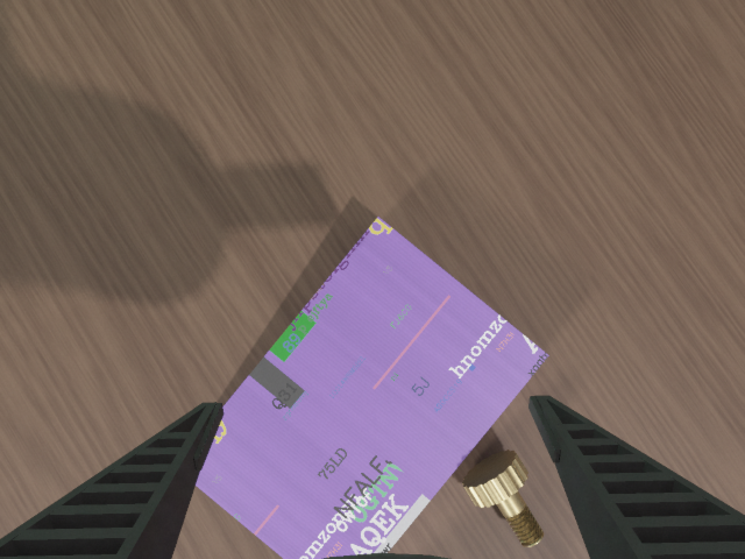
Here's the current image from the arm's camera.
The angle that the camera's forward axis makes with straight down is 8°.
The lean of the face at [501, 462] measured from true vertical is 0°.
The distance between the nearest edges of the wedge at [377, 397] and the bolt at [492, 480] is 7 mm.
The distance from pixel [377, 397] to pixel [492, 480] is 61 mm.
